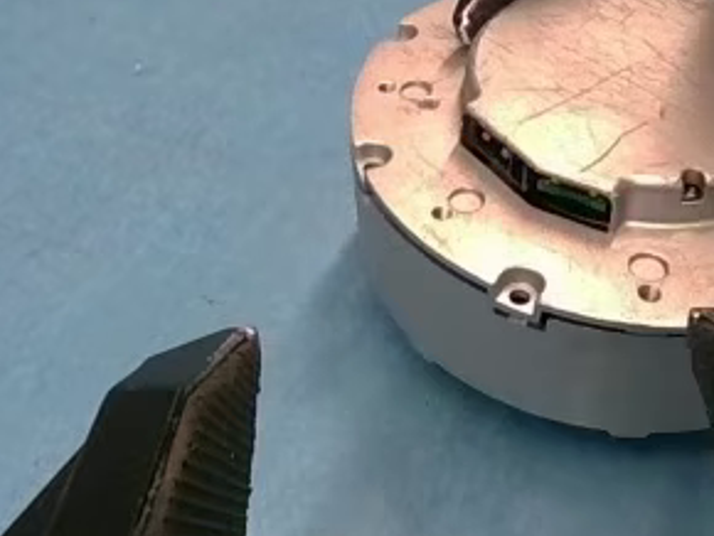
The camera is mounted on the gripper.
### the spot at (x=116, y=158) or the motor housing at pixel (x=621, y=239) nearer to camera
the motor housing at pixel (x=621, y=239)

### i need the depth for the spot at (x=188, y=121)
In millimeters, please.
224 millimeters

### What's the depth to the spot at (x=653, y=266) in millimeters?
134 millimeters

### Looking at this photo, what's the depth of the spot at (x=434, y=168) in millimeters?
151 millimeters

### Tell which is farther away: the spot at (x=97, y=483) or the spot at (x=651, y=522).
the spot at (x=651, y=522)

### Give me the range from the camera to the spot at (x=65, y=129). In millimeters, please.
226 millimeters

### How far is the spot at (x=116, y=158) located from the spot at (x=97, y=483) in millimeters?
151 millimeters

